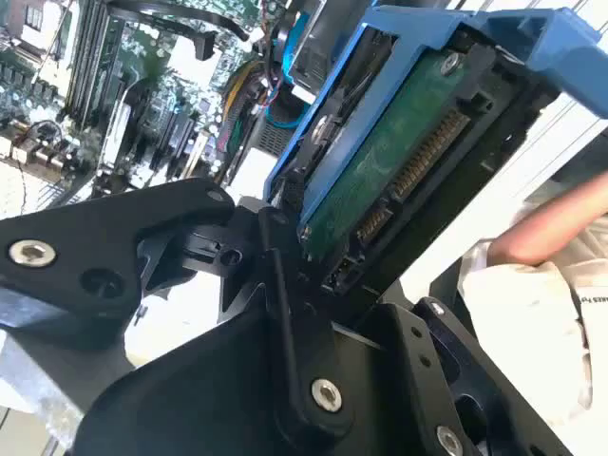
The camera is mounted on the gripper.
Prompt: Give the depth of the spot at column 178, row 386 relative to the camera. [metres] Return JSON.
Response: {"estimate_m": 0.060}

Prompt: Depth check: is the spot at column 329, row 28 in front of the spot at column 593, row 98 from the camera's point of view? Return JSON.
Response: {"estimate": false}

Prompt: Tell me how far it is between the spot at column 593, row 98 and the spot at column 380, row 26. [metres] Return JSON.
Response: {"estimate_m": 0.088}

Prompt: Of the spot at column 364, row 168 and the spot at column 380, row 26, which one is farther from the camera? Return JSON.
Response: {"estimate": "spot at column 380, row 26"}

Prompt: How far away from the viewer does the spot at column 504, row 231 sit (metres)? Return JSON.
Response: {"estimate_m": 0.681}

